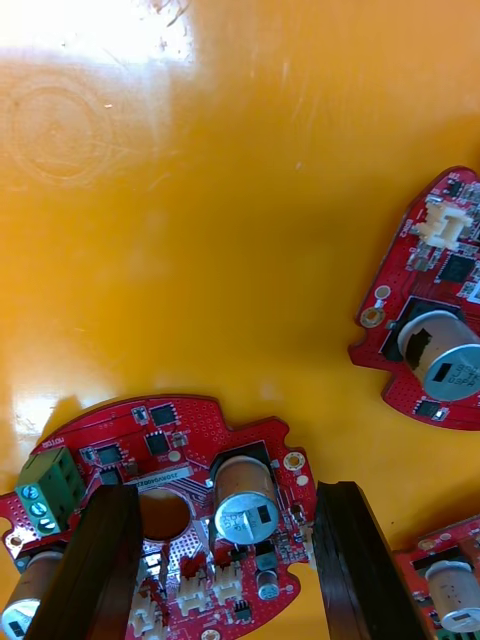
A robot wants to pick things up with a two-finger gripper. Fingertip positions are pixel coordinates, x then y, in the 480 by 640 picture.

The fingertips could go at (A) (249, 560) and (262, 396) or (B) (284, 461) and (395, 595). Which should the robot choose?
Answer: A

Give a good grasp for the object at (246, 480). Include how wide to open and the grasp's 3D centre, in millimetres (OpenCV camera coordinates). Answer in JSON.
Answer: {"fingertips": [[174, 493], [311, 473]], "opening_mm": 38, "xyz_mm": [4, 48, 107]}

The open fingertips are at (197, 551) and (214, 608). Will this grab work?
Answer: Yes

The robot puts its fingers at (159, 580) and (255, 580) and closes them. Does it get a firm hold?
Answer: No

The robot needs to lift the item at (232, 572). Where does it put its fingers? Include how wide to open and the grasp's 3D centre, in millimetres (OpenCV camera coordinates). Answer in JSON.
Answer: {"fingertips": [[193, 543], [221, 615]], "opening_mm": 29, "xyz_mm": [-7, 82, 117]}

